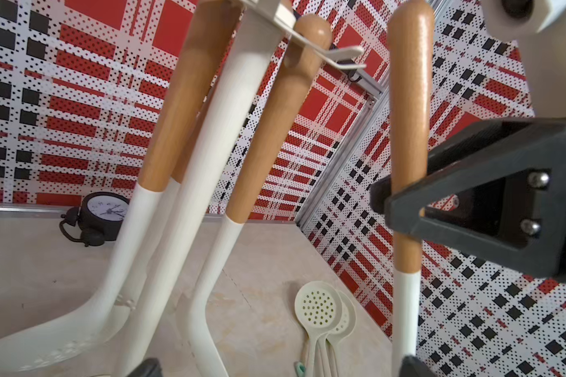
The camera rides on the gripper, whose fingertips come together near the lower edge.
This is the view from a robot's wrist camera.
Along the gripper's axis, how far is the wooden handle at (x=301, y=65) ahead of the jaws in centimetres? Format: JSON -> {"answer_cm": 10.8}
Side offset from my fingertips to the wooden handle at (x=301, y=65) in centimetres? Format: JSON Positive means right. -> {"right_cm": 1.2}
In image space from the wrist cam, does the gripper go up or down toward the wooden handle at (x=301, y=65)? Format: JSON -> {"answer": "up"}
